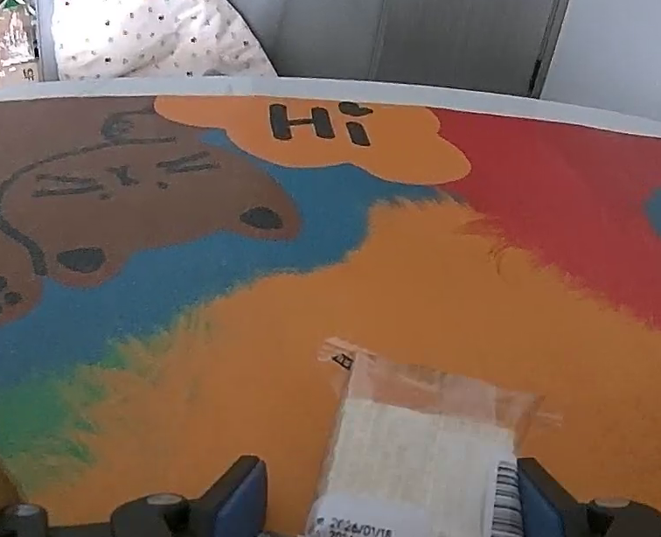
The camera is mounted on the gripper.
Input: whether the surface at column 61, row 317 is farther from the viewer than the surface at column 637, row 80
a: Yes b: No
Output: b: No
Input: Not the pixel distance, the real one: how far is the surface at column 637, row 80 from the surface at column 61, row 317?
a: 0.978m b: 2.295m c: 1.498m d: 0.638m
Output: c: 1.498m
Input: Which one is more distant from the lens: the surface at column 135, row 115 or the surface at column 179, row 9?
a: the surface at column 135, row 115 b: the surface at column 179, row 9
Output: b: the surface at column 179, row 9
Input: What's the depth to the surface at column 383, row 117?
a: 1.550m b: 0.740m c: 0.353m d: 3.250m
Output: c: 0.353m
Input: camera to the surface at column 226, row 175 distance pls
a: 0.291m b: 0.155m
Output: a: 0.291m
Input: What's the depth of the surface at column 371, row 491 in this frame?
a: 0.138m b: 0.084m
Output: a: 0.138m
